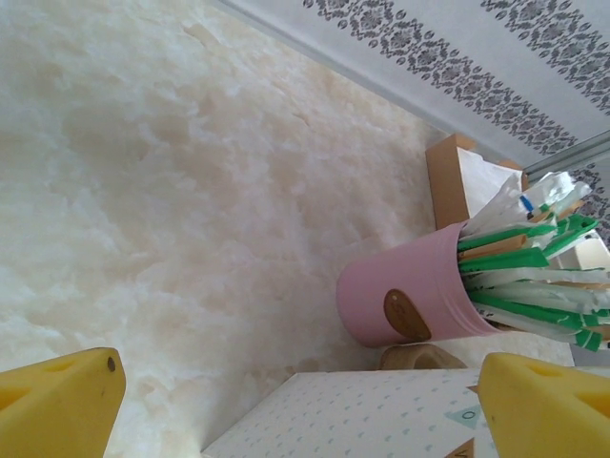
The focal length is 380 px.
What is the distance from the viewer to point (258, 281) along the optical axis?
374mm

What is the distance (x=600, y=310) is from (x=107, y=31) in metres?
0.511

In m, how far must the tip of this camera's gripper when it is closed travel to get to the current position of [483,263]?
0.229

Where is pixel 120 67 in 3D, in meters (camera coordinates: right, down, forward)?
(-0.176, -0.163, 0.367)

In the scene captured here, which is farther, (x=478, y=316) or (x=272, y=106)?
(x=272, y=106)

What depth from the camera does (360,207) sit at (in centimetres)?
49.3

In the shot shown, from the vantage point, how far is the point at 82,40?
35.5cm

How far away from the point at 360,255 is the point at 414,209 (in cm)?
14.5

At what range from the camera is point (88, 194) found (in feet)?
1.027

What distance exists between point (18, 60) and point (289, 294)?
1.049 feet

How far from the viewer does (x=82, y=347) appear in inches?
10.85

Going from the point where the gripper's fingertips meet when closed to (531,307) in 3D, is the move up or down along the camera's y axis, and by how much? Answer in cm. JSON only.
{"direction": "down", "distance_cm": 2.1}

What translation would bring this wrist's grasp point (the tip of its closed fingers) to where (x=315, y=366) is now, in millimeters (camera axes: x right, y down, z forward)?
(17, 102, 284)

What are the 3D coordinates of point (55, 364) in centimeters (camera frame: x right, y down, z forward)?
(-5.4, 2.9, 8.2)

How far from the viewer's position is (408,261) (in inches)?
13.65

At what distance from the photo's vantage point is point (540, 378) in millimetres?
75

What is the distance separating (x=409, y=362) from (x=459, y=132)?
1.868 ft

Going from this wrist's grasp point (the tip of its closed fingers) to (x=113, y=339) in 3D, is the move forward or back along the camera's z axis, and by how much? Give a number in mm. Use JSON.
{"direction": "forward", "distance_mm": 195}

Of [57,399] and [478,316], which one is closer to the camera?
[57,399]

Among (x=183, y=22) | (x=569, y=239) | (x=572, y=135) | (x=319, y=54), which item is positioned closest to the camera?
(x=569, y=239)

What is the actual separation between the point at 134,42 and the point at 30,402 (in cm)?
41.1

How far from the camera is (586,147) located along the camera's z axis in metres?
0.777

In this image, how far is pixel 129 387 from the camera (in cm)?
28.4

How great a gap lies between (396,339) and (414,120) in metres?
0.409

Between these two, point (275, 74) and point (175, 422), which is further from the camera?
point (275, 74)

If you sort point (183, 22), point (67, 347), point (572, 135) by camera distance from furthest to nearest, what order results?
point (572, 135) → point (183, 22) → point (67, 347)

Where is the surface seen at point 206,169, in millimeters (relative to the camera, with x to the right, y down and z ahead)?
(-94, -64, 383)
